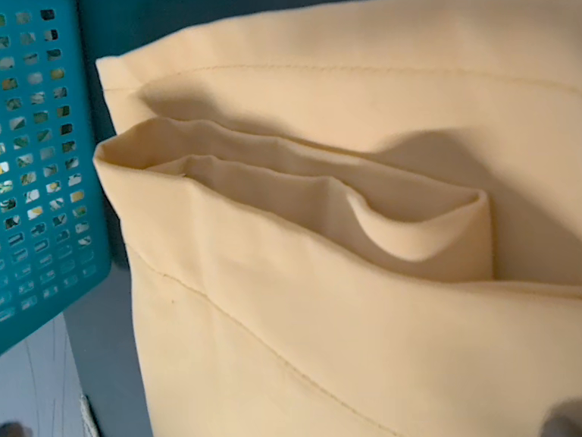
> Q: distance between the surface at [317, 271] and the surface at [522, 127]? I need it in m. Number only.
0.052
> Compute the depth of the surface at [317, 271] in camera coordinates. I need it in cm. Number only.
11.7
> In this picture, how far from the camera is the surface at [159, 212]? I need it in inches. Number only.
6.5
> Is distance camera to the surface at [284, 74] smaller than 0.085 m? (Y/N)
N
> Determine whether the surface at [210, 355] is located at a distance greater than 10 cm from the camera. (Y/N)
Y
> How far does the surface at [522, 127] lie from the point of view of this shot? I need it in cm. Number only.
8.7
